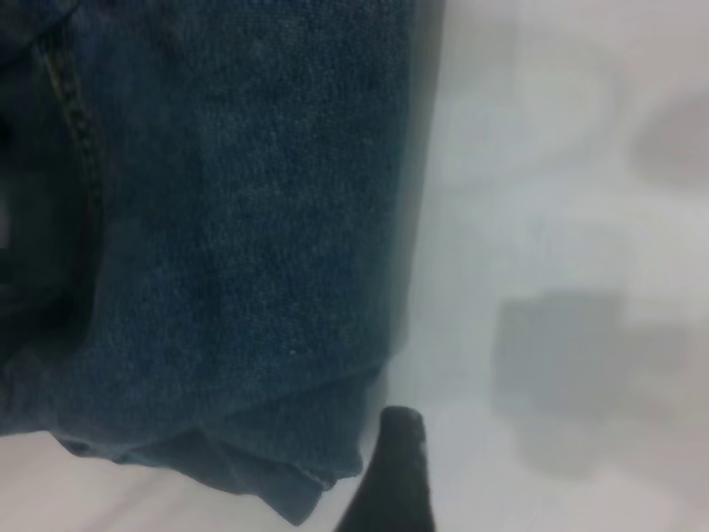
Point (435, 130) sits 212 mm from the camera.
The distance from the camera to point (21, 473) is 291 mm.
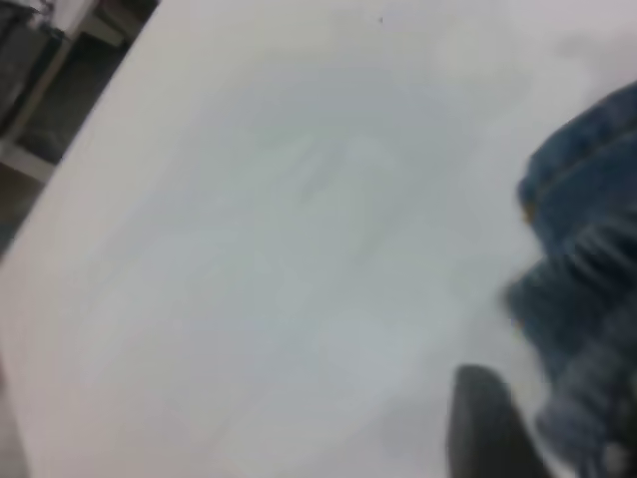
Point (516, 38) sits 328 mm from the camera.
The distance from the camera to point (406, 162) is 342 mm.
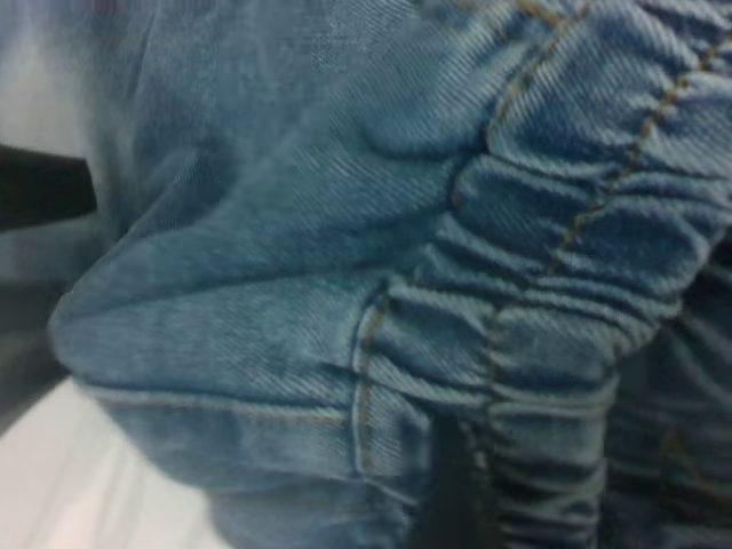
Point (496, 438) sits 113 mm from the camera.
